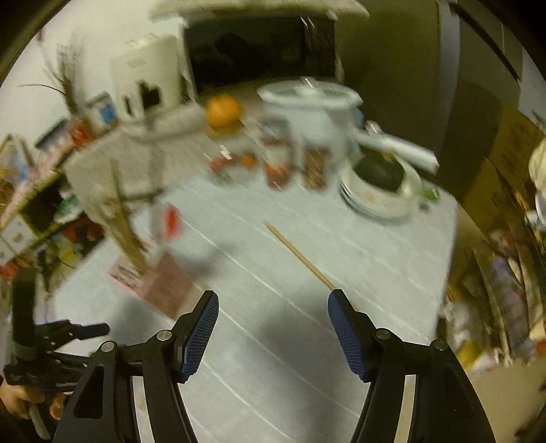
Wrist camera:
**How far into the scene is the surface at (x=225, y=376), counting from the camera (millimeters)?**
227

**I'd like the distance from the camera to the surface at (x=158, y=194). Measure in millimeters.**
653

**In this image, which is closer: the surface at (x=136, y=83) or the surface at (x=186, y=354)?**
surface at (x=186, y=354)

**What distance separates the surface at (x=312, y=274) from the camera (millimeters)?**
314

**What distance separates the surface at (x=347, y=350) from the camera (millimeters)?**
82

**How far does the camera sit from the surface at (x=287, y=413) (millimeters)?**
192

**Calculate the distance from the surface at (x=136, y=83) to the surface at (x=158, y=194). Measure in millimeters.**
397

